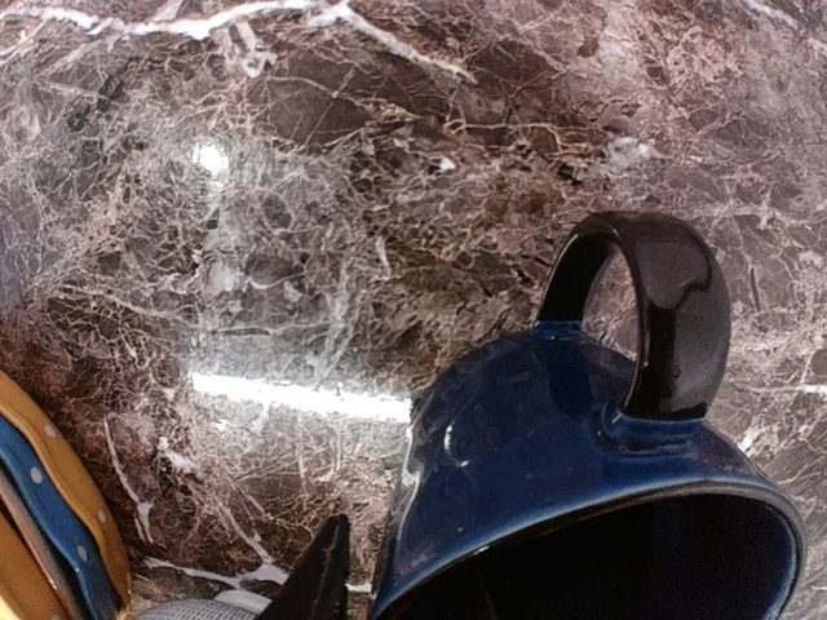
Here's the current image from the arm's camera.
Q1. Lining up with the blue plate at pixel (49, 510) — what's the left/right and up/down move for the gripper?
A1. left 14.2 centimeters and down 3.9 centimeters

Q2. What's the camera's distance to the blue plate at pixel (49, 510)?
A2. 12.6 centimeters

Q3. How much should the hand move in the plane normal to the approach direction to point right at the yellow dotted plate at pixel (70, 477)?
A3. left 14.5 centimeters and down 4.1 centimeters

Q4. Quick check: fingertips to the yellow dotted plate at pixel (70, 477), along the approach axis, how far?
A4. 3.8 centimeters

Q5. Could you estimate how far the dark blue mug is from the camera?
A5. 5.3 centimeters

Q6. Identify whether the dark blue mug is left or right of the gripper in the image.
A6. right

